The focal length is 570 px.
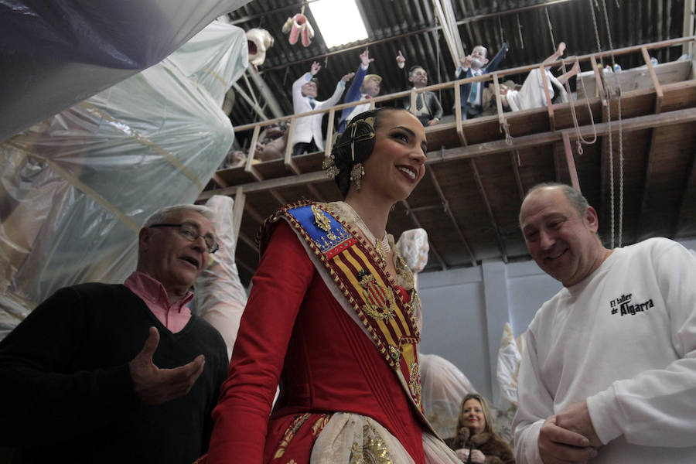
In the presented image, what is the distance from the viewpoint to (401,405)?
50.6 inches

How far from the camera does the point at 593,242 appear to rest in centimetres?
192

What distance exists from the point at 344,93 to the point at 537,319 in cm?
1103

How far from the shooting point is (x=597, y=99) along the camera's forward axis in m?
7.16

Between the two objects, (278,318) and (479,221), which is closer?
(278,318)

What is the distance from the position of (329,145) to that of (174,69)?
15.1 ft

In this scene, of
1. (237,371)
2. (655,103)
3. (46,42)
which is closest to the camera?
(237,371)

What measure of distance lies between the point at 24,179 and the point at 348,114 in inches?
265

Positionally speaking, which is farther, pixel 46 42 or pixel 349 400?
pixel 46 42

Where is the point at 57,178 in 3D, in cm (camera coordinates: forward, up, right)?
(295, 28, -150)

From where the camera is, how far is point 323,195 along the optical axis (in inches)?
357

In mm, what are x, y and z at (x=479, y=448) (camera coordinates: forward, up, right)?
(4824, -1823, 1112)

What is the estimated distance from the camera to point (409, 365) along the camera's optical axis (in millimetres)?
1371

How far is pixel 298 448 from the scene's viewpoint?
1.10 meters

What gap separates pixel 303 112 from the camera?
9.42 meters

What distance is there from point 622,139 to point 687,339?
266 inches

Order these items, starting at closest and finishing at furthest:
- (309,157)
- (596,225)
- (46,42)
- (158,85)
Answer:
(46,42)
(596,225)
(158,85)
(309,157)

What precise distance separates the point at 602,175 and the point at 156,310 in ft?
24.7

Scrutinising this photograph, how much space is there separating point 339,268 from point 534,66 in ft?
25.0

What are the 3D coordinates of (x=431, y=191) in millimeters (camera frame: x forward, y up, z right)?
(8742, 621, 1271)

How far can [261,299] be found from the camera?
1231mm

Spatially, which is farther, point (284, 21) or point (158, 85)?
point (284, 21)

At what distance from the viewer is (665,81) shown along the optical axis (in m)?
7.80
